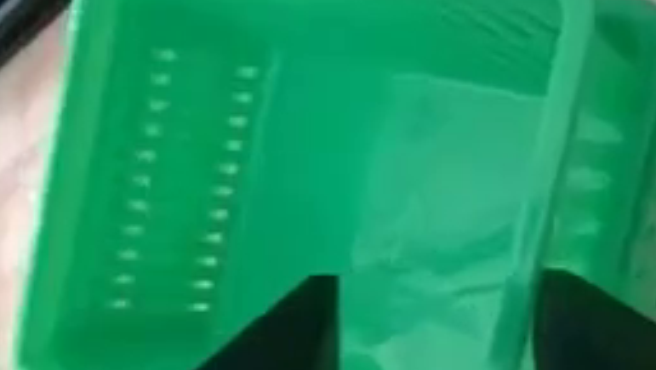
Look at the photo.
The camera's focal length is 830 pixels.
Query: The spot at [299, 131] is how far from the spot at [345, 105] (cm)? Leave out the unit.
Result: 1.9
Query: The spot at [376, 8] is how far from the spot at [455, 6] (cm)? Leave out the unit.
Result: 2.8
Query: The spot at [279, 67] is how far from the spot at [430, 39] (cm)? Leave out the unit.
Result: 8.3
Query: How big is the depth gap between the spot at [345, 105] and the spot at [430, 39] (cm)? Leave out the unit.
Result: 5.4
